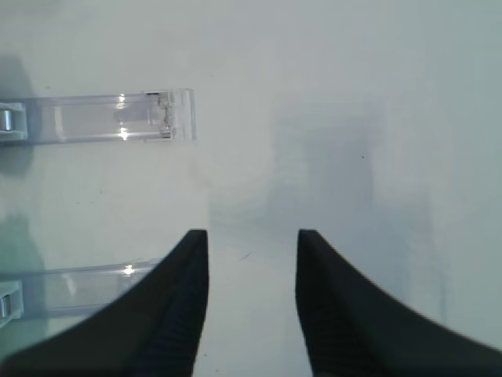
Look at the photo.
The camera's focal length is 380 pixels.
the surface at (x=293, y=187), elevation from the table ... 0.000 metres
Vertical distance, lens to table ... 0.290 metres
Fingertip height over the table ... 0.169 metres
